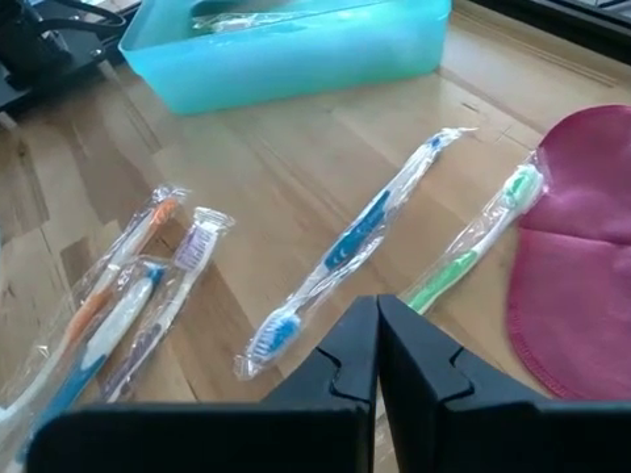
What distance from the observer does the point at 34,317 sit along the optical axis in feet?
0.924

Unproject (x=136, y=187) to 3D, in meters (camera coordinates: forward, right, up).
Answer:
(0.335, -0.137, 0.038)

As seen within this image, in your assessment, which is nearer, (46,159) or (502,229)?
(502,229)

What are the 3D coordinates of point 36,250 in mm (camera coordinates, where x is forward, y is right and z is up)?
(318, -201, -10)

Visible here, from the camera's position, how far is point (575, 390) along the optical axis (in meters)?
0.182

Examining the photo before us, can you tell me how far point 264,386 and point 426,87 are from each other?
25.0 cm

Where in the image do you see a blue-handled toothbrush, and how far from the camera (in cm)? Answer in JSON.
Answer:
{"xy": [346, 250], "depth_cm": 25.0}

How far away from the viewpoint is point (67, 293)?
287mm

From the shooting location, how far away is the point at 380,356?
3.38 inches

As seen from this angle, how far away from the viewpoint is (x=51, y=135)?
406 mm

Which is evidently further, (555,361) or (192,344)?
(192,344)

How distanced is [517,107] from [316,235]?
0.565 feet

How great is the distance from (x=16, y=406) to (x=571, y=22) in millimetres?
452

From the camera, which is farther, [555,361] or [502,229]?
[502,229]

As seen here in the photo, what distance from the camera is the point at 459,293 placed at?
223 mm

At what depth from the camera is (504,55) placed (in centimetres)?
33.1

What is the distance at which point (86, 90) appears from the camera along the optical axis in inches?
17.42

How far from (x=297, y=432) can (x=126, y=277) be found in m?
0.265
